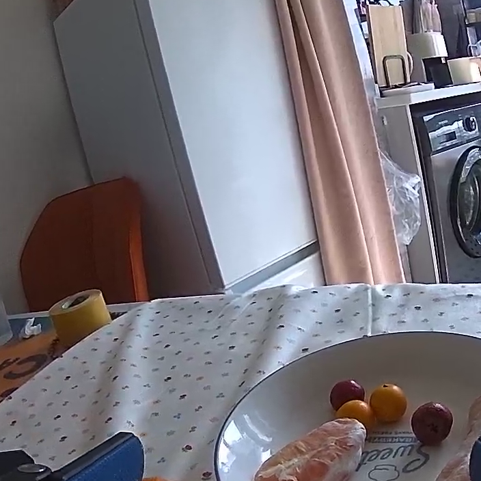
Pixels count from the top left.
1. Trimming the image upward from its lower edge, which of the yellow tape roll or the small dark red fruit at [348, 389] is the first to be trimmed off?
The small dark red fruit
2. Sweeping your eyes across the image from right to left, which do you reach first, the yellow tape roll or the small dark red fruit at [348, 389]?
The small dark red fruit
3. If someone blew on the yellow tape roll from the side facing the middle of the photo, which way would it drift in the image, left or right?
Left
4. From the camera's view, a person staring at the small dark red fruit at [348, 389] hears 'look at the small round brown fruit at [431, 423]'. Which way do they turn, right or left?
Right
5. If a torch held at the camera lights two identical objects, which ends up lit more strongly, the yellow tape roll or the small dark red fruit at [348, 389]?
The small dark red fruit
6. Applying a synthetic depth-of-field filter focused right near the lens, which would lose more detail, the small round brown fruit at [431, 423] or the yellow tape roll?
The yellow tape roll
